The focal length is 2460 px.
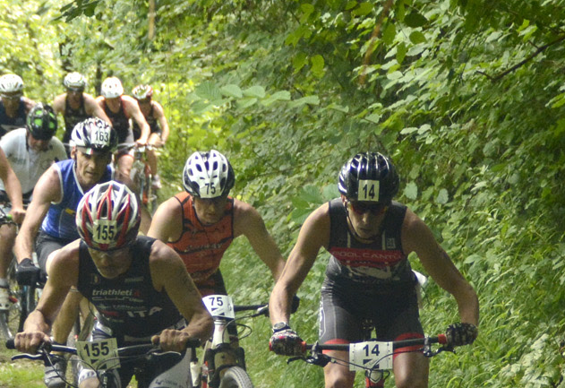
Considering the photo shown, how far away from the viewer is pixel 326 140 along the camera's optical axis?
68.9 feet

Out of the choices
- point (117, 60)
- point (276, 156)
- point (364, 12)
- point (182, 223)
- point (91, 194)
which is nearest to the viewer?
point (364, 12)

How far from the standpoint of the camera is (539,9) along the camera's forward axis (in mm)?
9493

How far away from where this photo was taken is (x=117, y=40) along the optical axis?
27.8 m

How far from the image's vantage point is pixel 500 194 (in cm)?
1679

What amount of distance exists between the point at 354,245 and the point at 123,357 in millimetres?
1541

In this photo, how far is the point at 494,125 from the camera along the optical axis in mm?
14381

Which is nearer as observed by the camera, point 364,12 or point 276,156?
point 364,12

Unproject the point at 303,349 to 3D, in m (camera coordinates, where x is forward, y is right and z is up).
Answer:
(12.79, 0.11, -0.81)

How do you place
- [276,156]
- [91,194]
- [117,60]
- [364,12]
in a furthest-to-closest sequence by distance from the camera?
[117,60] → [276,156] → [91,194] → [364,12]

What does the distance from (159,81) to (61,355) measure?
978 inches

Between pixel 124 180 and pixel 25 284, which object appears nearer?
pixel 25 284

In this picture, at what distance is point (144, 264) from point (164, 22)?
12.5 m

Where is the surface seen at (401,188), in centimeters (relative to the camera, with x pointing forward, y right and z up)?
(1976, 95, 4)

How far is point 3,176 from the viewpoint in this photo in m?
20.3

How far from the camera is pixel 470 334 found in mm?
12111

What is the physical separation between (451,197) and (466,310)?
7.06m

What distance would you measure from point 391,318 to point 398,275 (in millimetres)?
267

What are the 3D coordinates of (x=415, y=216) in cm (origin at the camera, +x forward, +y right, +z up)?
(1317, 71, -12)

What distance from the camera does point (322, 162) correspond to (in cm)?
2070

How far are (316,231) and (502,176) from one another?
9.96 feet

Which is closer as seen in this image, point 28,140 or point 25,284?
point 25,284

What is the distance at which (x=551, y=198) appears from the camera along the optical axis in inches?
590
